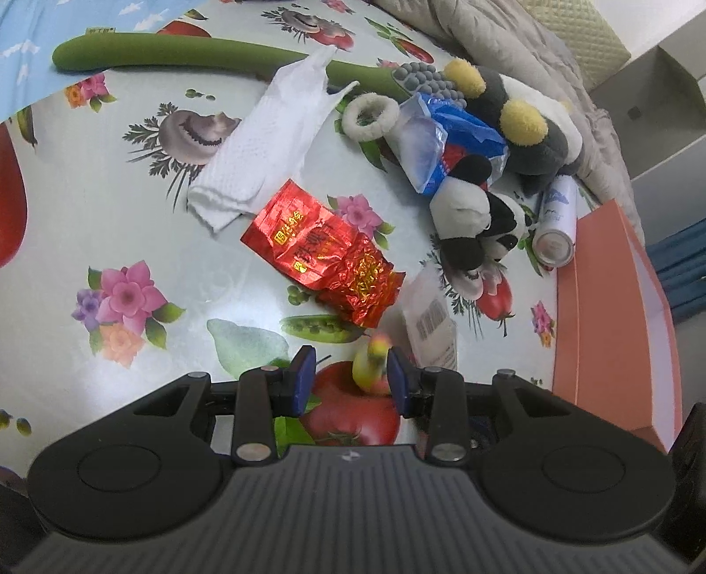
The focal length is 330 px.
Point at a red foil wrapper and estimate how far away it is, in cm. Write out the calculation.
Pixel: (295, 234)
Edge pixels: (263, 209), (391, 304)
Apparent size = √((391 - 263)² + (304 - 209)²) = 159 px
Physical size ≈ 10.1 cm
Distance = focal length · physical size / apparent size = 330 · 10.1 / 159 = 21.0 cm
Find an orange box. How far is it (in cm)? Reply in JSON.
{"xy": [616, 365], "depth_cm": 24.4}
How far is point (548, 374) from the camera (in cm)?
30.9
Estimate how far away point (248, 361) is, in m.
0.172
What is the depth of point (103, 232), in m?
0.150
